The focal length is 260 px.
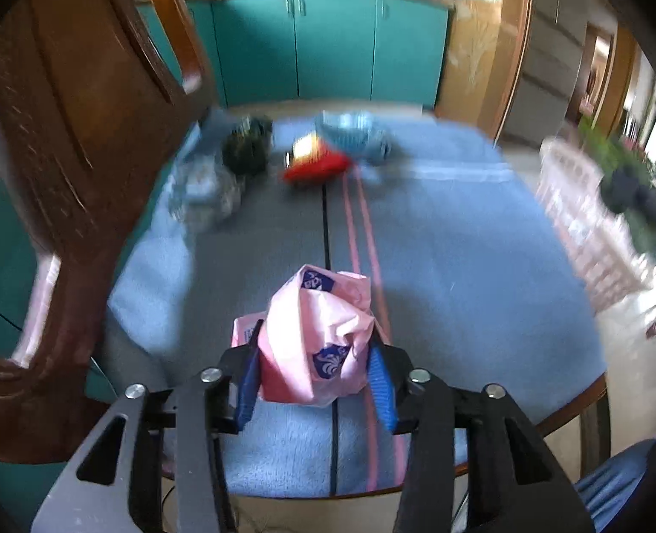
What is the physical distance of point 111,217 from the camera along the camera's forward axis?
0.359 feet

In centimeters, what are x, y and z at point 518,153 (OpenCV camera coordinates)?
(120.8, -69.1, 120.4)

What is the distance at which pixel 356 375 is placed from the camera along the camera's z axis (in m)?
0.10

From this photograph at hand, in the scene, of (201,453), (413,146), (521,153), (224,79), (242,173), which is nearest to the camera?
(201,453)

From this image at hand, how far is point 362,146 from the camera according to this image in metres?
0.22

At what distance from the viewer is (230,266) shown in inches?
7.29

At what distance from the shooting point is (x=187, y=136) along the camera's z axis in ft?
0.64

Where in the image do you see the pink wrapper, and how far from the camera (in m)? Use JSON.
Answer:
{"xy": [320, 340], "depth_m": 0.098}

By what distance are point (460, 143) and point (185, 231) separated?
1.111 feet

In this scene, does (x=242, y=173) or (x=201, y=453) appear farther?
(x=242, y=173)

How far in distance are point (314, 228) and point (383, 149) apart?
0.388 feet

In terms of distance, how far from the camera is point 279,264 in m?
0.19

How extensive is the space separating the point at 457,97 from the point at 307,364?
154.7cm

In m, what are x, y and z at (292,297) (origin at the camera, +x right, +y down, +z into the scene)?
(-0.014, 0.012, 0.100)

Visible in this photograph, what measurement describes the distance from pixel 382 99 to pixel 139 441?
1661 millimetres

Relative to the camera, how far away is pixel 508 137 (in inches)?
50.86

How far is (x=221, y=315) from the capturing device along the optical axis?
0.16m

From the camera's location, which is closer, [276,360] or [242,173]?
[276,360]
